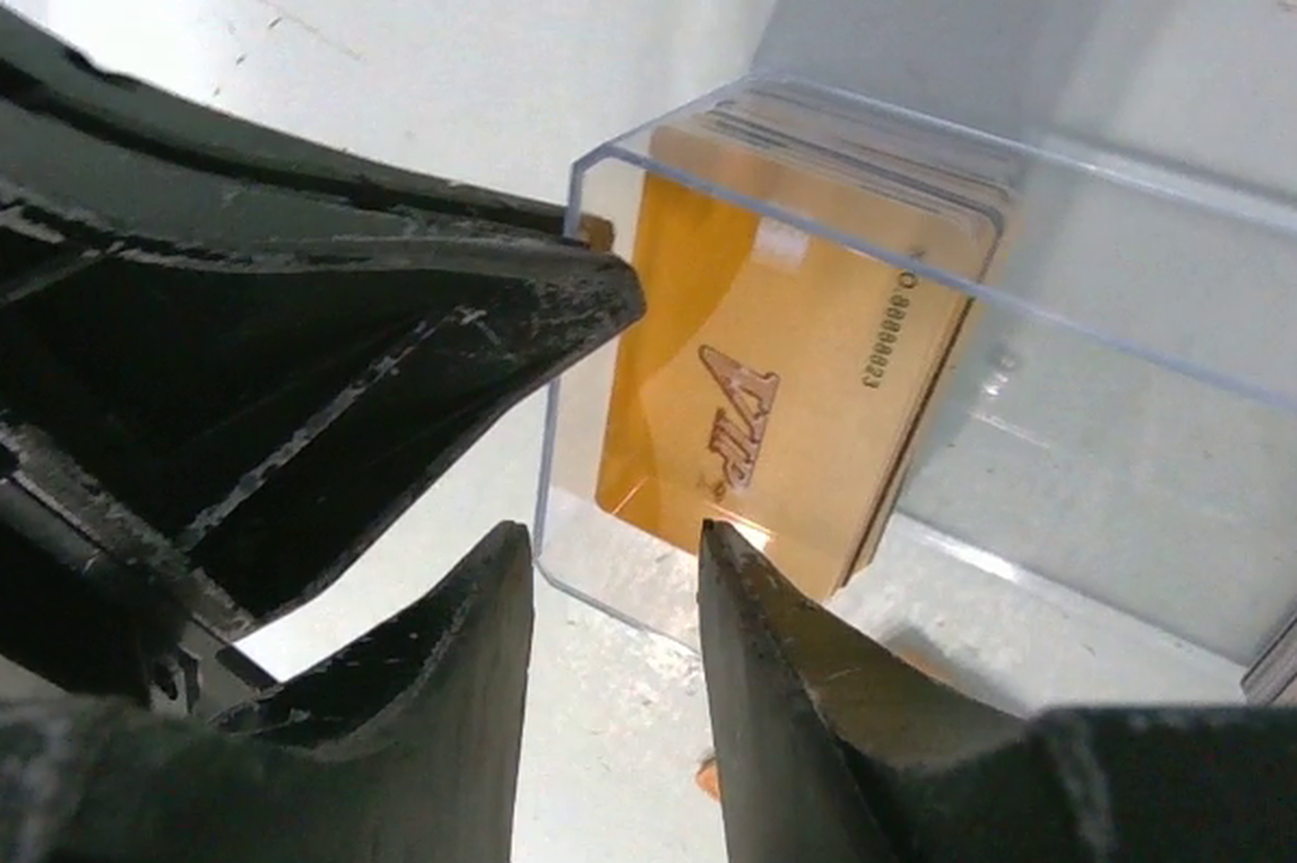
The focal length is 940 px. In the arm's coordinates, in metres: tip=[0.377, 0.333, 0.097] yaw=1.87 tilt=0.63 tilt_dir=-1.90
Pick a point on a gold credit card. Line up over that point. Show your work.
Gold credit card: pixel (784, 350)
Spot straight below the gripper: (716, 431)
Error right in the image ≈ 0.012 m
Error up in the image ≈ 0.021 m
Image right, in the arm's axes = (cos(yaw), sin(yaw)) = (cos(1.87), sin(1.87)) = (-0.295, 0.956)
Image up, in the arm's axes = (-sin(yaw), cos(yaw)) = (-0.956, -0.295)
Move = error right · image right + error up · image up = 0.012 · (-0.295, 0.956) + 0.021 · (-0.956, -0.295) = (-0.024, 0.005) m
Goal = tip + move = (0.377, 0.333) + (-0.024, 0.005) = (0.353, 0.338) m
Length of the move = √((-0.024)² + 0.005²) = 0.025 m
Lined up to begin with (within 0.02 m)? 0.025 ≥ 0.02, so no
